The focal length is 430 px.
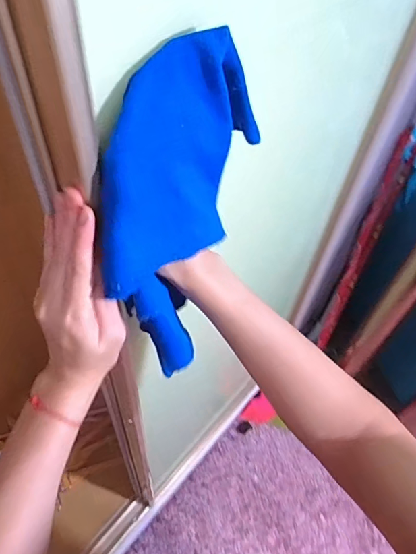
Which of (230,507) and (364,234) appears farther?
(230,507)

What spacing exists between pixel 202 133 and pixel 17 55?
0.396 feet

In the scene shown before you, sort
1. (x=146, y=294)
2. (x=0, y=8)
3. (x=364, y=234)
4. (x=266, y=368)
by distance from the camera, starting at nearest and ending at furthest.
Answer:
(x=0, y=8)
(x=146, y=294)
(x=266, y=368)
(x=364, y=234)

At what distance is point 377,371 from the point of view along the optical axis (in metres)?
1.380

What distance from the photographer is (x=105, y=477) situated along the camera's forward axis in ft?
4.122

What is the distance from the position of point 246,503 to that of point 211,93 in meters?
1.325

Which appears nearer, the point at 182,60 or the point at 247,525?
the point at 182,60

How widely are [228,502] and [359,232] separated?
2.965 ft

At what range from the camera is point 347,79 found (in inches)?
30.29

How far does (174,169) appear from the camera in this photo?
0.299 m

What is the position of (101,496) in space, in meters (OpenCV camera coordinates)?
(-0.310, 0.638, 1.241)

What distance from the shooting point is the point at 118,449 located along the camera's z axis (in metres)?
1.270

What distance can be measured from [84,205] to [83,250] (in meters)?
0.031

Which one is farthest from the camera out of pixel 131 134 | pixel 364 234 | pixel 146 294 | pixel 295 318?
pixel 295 318

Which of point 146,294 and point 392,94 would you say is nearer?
point 146,294

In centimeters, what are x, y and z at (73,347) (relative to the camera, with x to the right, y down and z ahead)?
(-10.3, 5.4, 32.8)

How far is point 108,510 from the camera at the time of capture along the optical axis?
48.42 inches

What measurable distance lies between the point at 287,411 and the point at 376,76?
0.610m

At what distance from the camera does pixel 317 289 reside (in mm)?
1167

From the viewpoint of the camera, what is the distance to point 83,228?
295mm

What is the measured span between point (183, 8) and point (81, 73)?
710 mm

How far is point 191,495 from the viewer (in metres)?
1.321

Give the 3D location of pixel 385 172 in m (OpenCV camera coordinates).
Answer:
(0.418, -0.246, 1.002)
